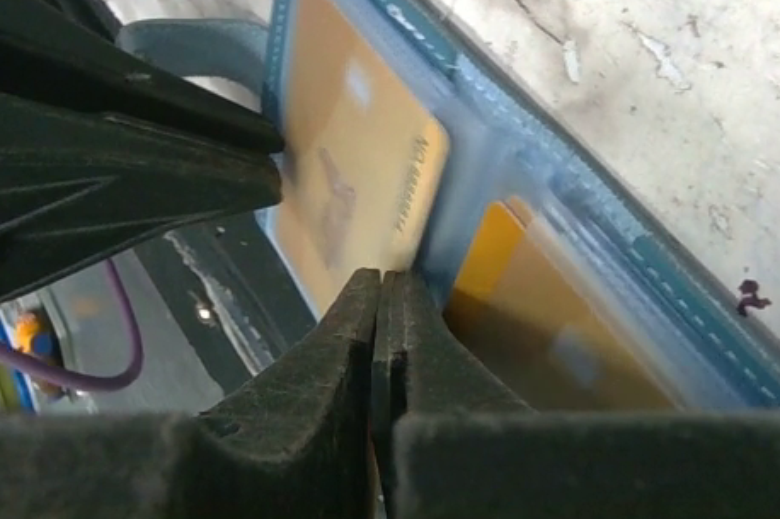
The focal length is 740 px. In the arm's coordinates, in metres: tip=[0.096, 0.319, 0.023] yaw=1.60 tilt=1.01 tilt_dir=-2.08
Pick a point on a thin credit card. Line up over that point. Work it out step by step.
Thin credit card: at (368, 145)
Spot straight below the gripper: (433, 267)
Error right in the image ≈ -0.009 m
Error up in the image ≈ 0.027 m
Image right, in the arm's axes = (cos(yaw), sin(yaw)) = (cos(1.60), sin(1.60)) = (-0.029, 1.000)
Image up, in the arm's axes = (-sin(yaw), cos(yaw)) = (-1.000, -0.029)
Move = error right × image right + error up × image up = -0.009 × (-0.029, 1.000) + 0.027 × (-1.000, -0.029) = (-0.027, -0.010) m
Goal = tip + move = (0.096, 0.319) + (-0.027, -0.010) = (0.069, 0.309) m
Length of the move = √((-0.027)² + (-0.010)²) = 0.029 m
Lined up already (within 0.02 m)? 0.029 ≥ 0.02, so no
